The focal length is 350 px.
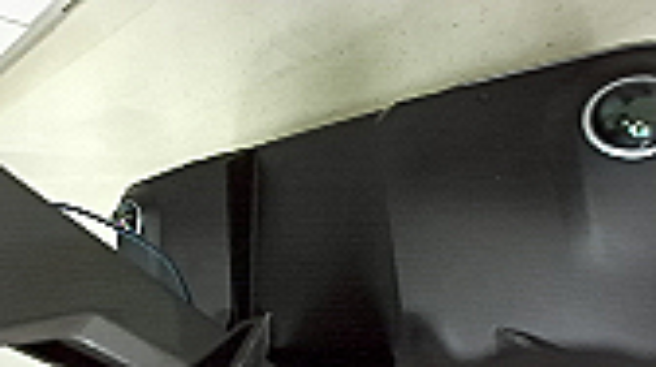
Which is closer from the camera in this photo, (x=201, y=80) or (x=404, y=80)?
(x=404, y=80)

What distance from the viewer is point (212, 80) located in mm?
779

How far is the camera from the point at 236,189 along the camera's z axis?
16.73 inches

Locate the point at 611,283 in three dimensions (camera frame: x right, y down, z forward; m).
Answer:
(0.192, 0.068, 0.238)

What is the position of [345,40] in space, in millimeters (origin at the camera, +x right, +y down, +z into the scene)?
(33, -256, 633)

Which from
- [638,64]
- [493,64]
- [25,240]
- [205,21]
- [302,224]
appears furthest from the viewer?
[205,21]

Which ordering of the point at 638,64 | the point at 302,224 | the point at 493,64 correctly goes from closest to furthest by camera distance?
the point at 638,64, the point at 302,224, the point at 493,64

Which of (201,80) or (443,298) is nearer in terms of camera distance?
(443,298)

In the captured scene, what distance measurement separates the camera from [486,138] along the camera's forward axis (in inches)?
10.79

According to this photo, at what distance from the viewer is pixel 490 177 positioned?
0.892ft

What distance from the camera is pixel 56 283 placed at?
18.8cm

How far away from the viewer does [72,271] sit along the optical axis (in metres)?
0.195

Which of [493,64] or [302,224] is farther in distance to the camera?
[493,64]

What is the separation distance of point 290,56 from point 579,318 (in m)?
0.610

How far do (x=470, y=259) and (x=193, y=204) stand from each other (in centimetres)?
32.4

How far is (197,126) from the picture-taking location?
805 mm

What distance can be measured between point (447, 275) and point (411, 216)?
54mm

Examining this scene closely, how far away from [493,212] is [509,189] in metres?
0.021

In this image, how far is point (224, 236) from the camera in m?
0.406

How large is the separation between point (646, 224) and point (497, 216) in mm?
88

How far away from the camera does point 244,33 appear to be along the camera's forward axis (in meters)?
0.738

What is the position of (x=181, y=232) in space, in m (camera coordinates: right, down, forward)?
(-0.183, 0.062, 0.443)

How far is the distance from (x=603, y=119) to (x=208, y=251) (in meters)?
0.392
